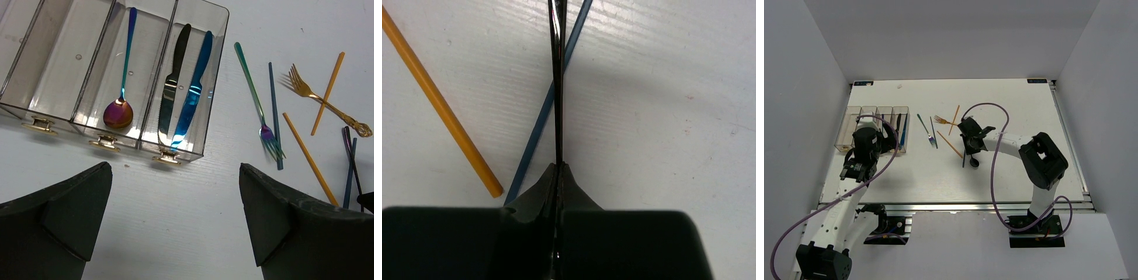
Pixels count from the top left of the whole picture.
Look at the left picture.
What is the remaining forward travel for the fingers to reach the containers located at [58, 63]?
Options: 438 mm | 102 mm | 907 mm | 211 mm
211 mm
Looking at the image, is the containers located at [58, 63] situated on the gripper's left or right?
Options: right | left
left
